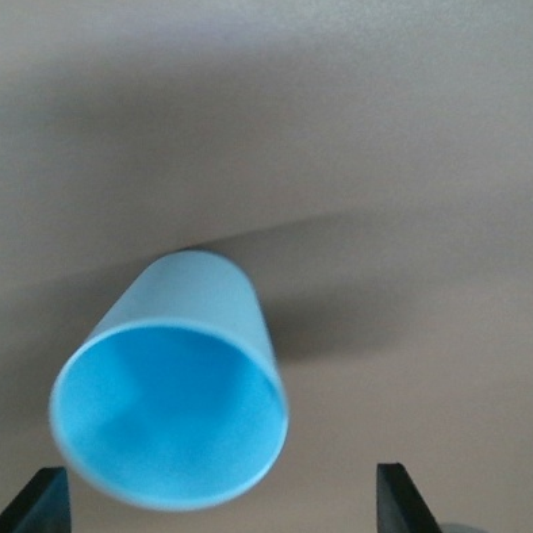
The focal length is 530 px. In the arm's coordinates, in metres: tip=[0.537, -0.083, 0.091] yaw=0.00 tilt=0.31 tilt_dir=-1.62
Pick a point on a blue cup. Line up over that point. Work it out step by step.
Blue cup: at (169, 410)
Spot straight below the gripper: (236, 326)
Error right in the image ≈ -0.025 m
Error up in the image ≈ -0.014 m
Image right, in the arm's axes = (cos(yaw), sin(yaw)) = (cos(0.00), sin(0.00)) = (1.000, 0.000)
Image up, in the arm's axes = (-sin(yaw), cos(yaw)) = (0.000, 1.000)
Move = error right * image right + error up * image up = -0.025 * (1.000, 0.000) + (-0.014) * (0.000, 1.000) = (-0.025, -0.014) m
Goal = tip + move = (0.537, -0.083) + (-0.025, -0.014) = (0.512, -0.097) m
Length of the move = sqrt((-0.025)^2 + (-0.014)^2) = 0.029 m
Lined up to begin with (within 0.02 m)? 0.029 >= 0.02, so no
